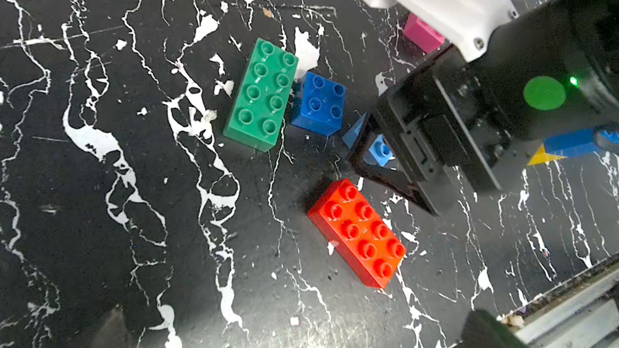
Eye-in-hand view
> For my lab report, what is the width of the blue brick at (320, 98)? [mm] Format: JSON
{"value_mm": 34}
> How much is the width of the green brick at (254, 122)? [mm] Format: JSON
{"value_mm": 32}
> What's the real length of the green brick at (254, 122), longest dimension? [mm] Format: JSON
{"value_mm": 65}
